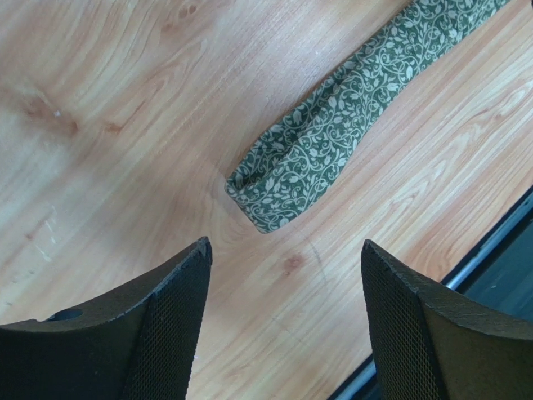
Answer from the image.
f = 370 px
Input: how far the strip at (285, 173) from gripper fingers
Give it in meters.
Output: The fingertips are 0.053 m from the strip at (285, 173).
